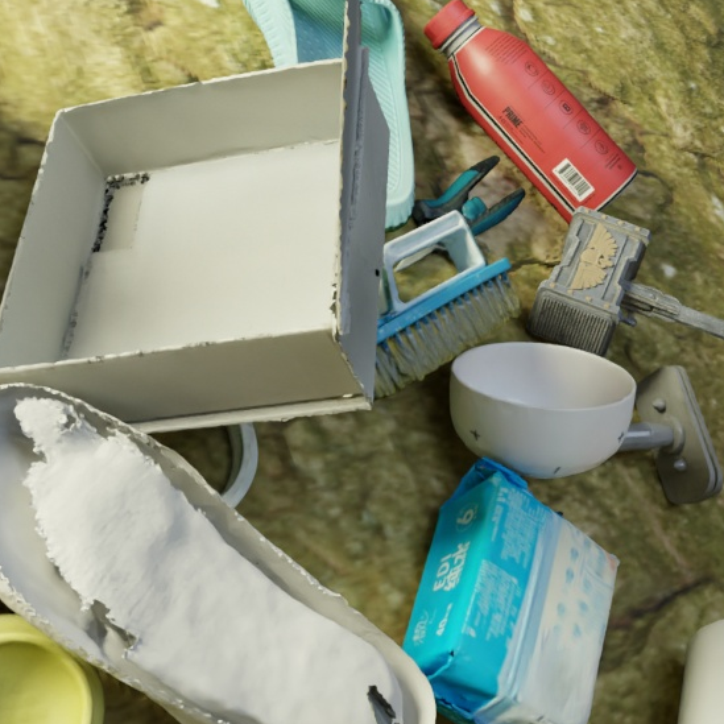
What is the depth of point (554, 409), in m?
0.665
